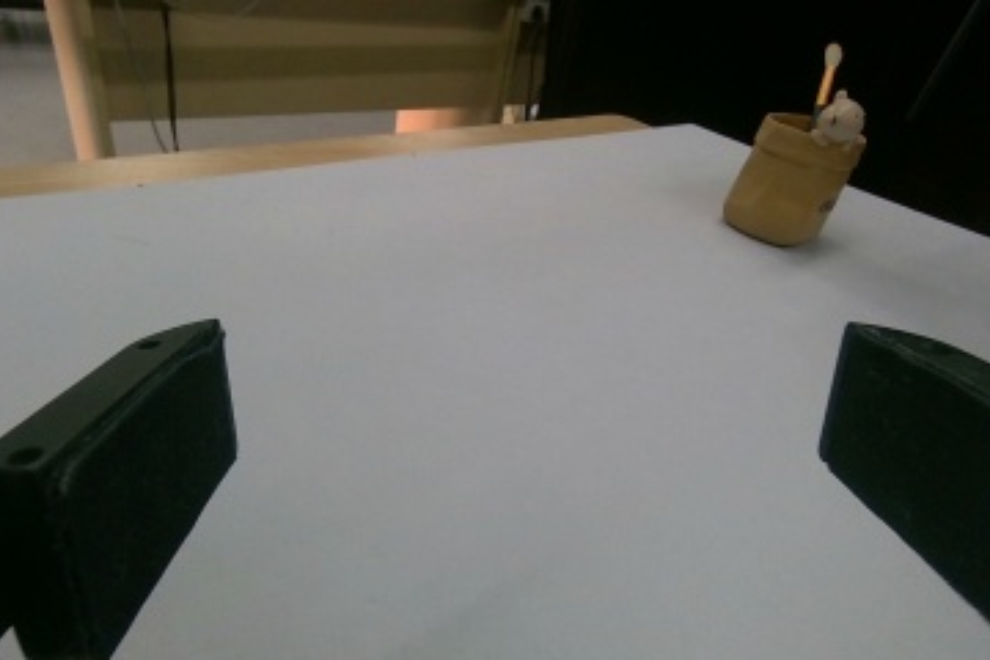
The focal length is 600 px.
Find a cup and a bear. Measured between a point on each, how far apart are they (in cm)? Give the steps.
Cup: pixel (787, 180), depth: about 41.1 cm
Bear: pixel (840, 119), depth: about 37.7 cm
Difference across the image: about 3.4 cm
Depth difference = 41.1 - 37.7 = 3.4 cm
Total distance = sqrt(difference across the image^2 + depth difference^2) = sqrt(3.4^2 + 3.4^2) = 4.8 cm
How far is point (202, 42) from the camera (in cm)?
136.2
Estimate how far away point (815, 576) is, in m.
0.199
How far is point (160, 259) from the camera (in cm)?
29.4
